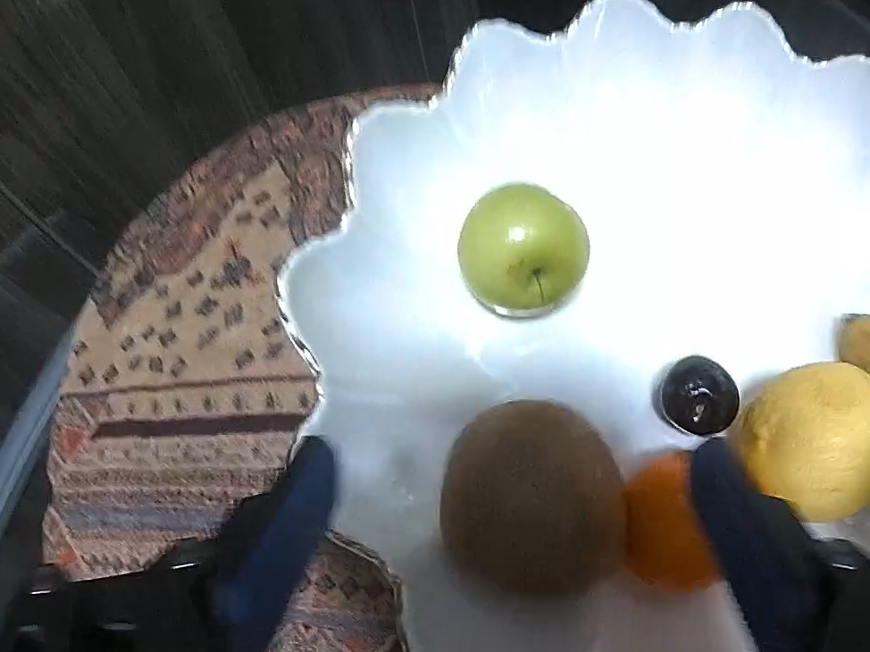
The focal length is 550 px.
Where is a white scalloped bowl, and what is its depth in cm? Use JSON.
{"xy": [754, 193], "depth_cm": 22.8}
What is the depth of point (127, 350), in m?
0.222
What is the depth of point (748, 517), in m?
0.085
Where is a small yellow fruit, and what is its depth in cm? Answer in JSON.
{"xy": [819, 439], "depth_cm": 14.2}
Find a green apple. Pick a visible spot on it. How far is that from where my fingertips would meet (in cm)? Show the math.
Where the fingertips would meet: pixel (512, 442), depth ≈ 13.1 cm
Green apple: pixel (521, 242), depth ≈ 18.5 cm
Ahead = object depth − fingertip depth = 18.5 − 13.1 = 5.4 cm
Right of the fingertips ≈ 0.3 cm
Down from the fingertips ≈ -5.4 cm
Straight-line distance = √(ahead² + right² + down²) = √(5.4² + 0.3² + (-5.4)²) = 7.6 cm
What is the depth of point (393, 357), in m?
0.179
